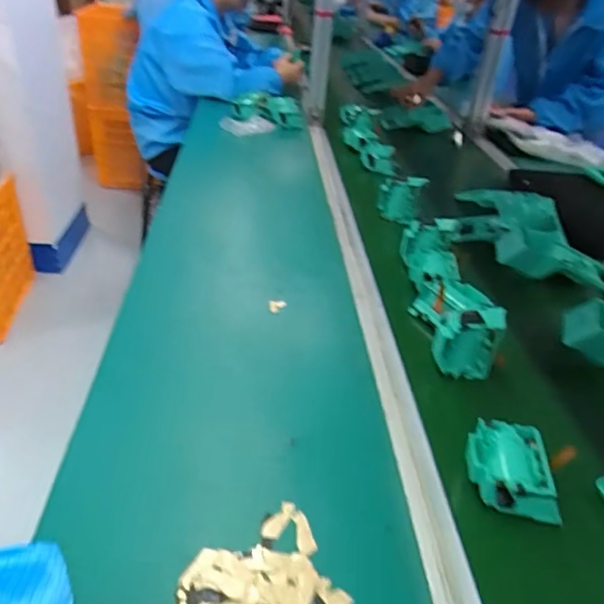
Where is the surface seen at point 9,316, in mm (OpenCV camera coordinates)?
(-935, 46, 1715)

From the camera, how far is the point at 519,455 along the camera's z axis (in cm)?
47.0

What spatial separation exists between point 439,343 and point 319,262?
26.1cm

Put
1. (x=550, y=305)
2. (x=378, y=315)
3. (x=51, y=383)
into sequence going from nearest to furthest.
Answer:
(x=378, y=315) → (x=550, y=305) → (x=51, y=383)

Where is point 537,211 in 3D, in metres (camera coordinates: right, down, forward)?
(0.422, -0.163, 0.949)

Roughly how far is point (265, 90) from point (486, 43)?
0.811 meters

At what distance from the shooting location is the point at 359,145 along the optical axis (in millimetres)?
1274

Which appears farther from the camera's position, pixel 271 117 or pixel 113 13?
pixel 113 13

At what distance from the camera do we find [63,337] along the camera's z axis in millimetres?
1793

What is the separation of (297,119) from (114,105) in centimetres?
161.7

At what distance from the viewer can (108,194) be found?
2712 millimetres

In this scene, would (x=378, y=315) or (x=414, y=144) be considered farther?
(x=414, y=144)

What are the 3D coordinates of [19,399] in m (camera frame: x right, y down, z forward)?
(-0.890, 0.306, 1.683)

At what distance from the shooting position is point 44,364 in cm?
173.7

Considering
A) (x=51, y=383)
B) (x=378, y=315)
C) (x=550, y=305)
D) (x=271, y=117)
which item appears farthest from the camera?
(x=51, y=383)

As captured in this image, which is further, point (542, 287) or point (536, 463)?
point (542, 287)

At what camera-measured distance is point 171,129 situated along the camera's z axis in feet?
5.624

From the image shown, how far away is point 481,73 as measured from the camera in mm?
1937

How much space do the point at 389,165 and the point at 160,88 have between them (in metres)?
0.882

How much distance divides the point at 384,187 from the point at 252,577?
0.728m

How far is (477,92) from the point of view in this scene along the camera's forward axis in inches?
79.81

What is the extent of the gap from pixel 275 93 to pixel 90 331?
0.984 m

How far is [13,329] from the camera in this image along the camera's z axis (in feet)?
5.841
